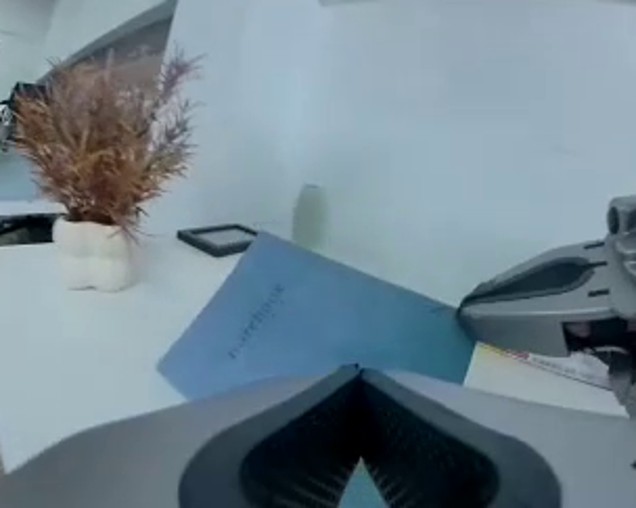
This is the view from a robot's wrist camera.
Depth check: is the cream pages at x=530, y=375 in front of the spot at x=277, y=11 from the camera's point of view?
Yes.
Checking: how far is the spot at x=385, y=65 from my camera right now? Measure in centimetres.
Roughly 56 centimetres.
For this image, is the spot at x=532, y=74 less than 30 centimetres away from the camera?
No.
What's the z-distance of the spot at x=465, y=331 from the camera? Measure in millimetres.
Roughly 201 millimetres.
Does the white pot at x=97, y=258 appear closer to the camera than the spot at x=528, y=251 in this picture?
Yes.
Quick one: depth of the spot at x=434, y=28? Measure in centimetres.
Roughly 48 centimetres.
